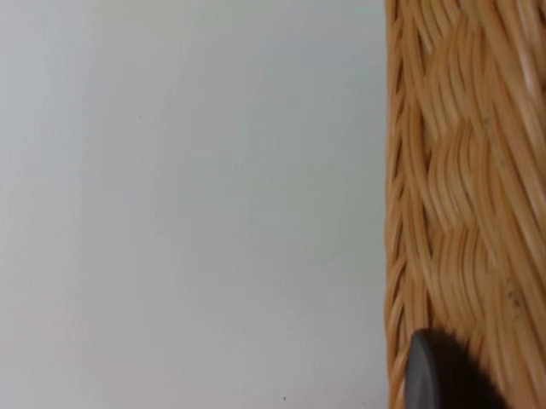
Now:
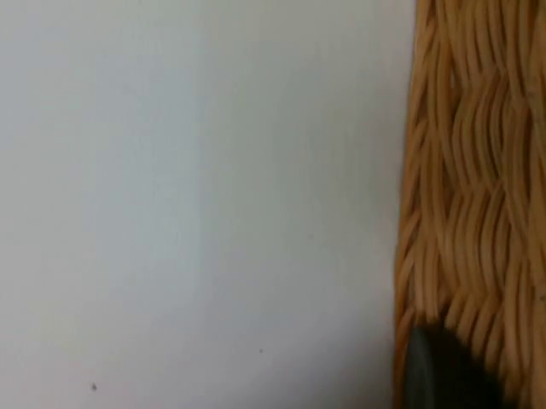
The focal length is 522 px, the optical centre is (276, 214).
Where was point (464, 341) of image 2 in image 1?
on the gripper
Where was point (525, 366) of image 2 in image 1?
on the gripper
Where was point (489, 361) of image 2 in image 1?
on the gripper
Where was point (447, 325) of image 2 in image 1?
moved
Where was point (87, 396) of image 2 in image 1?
out of view
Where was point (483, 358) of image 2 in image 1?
on the gripper
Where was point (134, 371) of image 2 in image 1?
out of view
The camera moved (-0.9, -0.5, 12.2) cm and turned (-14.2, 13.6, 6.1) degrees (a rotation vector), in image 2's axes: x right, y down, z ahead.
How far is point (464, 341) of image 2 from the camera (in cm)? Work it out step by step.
Match in image 1: it moves with the camera, so can't triangulate
Depth ≈ 10.4 cm
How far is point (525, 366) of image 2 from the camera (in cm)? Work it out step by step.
Match in image 1: it moves with the camera, so can't triangulate
Depth ≈ 9.0 cm
